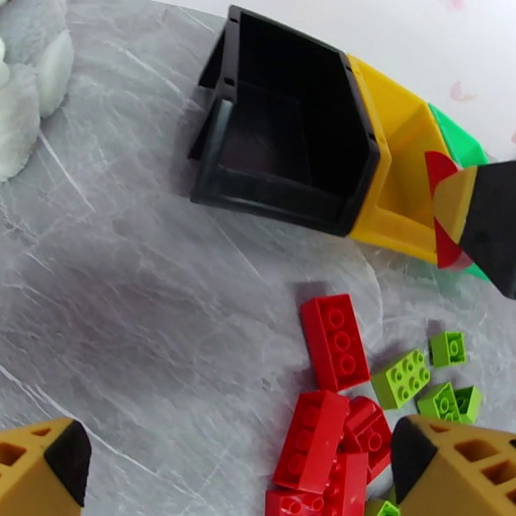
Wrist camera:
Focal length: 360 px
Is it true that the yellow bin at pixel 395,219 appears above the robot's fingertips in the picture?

Yes.

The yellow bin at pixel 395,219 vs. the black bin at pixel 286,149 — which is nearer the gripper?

Of the two candidates, the yellow bin at pixel 395,219 and the black bin at pixel 286,149, the one nearest the TCP is the yellow bin.

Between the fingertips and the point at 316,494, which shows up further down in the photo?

The point at 316,494 is further down in the photo.

